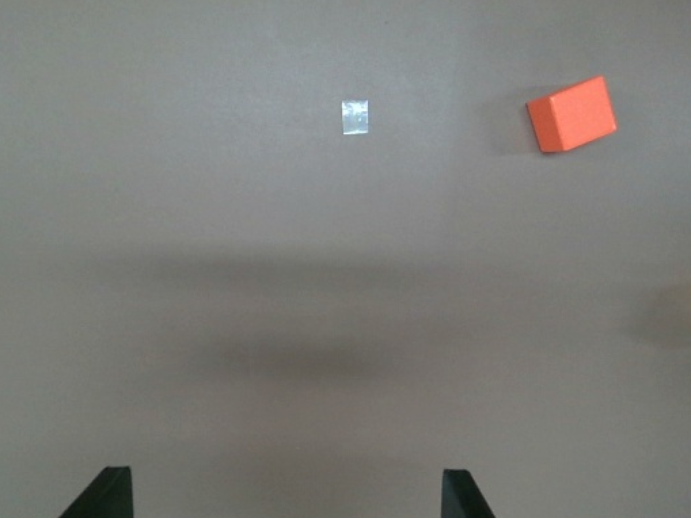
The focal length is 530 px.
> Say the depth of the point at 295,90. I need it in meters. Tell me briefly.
0.484 m from the camera.
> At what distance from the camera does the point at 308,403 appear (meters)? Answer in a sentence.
I'd estimate 0.542 m.
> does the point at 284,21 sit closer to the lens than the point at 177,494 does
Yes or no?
yes
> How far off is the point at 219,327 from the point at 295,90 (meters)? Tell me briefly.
Close to 0.239 m.
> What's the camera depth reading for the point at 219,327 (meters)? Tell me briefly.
About 0.520 m from the camera.
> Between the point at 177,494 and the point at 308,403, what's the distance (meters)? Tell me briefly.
Estimated: 0.178 m.
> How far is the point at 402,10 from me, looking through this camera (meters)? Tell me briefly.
Approximately 0.479 m.
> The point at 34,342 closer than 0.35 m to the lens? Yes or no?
no
